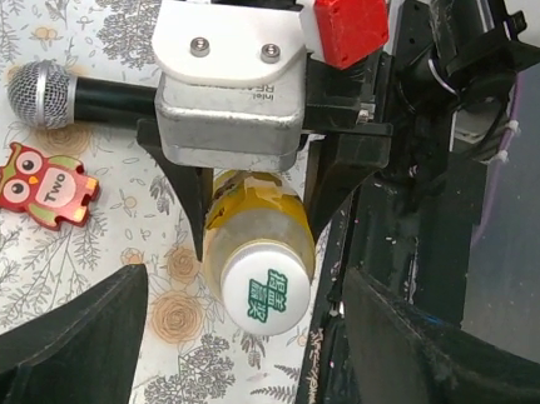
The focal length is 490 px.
[request] In image coordinates where y increases downward, which object has the bigger y value: the black microphone or the red owl tag near (38, 184)?
[A] the black microphone
[B] the red owl tag
[reply] [B] the red owl tag
[request] Drag the black microphone horizontally toward the nearest side edge of the frame. Which of its sides is at the front, right or left?
[A] left
[B] right
[reply] [A] left
[request] If the gripper swept sideways toward the black microphone, which of its sides, left or right, would the gripper reach first, as seen from the camera?
[A] left
[B] right
[reply] [B] right
